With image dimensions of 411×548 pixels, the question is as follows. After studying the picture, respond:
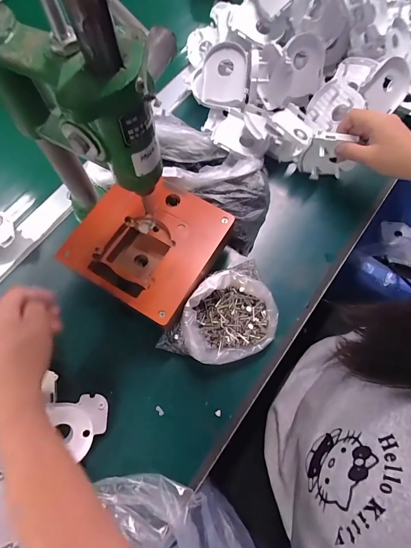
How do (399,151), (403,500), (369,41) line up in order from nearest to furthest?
(403,500), (399,151), (369,41)

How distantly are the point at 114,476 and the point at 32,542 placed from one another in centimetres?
12.9

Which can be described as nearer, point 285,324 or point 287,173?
point 285,324

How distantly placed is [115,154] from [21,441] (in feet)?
0.740

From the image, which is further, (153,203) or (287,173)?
(287,173)

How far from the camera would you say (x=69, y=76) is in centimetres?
19.3

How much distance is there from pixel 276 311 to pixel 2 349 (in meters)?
0.278

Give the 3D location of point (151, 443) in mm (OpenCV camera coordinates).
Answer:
(-60, 189, 362)

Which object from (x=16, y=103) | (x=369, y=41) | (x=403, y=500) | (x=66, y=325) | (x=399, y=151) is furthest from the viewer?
(x=369, y=41)

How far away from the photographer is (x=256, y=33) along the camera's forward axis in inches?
18.92

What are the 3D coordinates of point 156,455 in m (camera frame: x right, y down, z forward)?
(-0.054, 0.200, 0.358)

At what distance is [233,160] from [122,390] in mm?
333

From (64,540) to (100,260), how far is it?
25.1 centimetres

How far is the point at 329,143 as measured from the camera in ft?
1.375

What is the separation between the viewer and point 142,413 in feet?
1.225

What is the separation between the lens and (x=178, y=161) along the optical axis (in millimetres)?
475

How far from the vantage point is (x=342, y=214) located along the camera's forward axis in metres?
0.459

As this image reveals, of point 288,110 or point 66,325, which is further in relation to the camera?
point 288,110

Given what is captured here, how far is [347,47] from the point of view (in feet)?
1.599

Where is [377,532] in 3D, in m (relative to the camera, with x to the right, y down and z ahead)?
(0.107, 0.161, 0.202)

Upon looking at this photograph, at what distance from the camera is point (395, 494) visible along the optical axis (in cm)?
21.5

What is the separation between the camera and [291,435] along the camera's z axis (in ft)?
1.378

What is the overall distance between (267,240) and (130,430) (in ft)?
0.973
